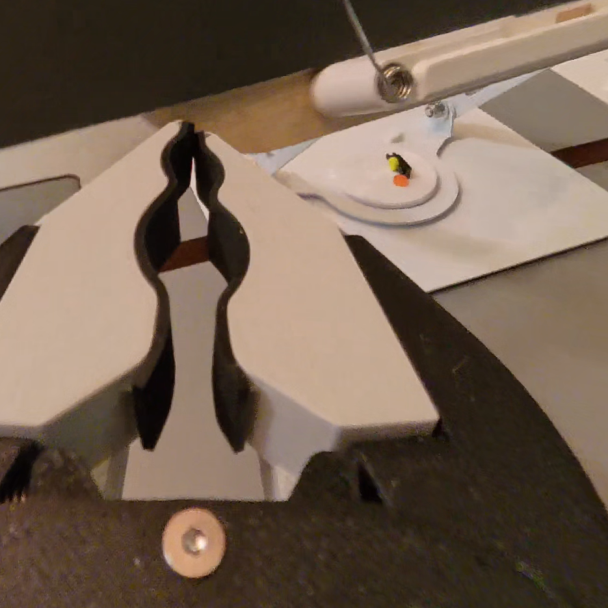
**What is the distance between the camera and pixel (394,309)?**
8.7 centimetres

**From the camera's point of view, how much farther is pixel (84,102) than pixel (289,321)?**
4.7 centimetres

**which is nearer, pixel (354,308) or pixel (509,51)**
Pixel (354,308)

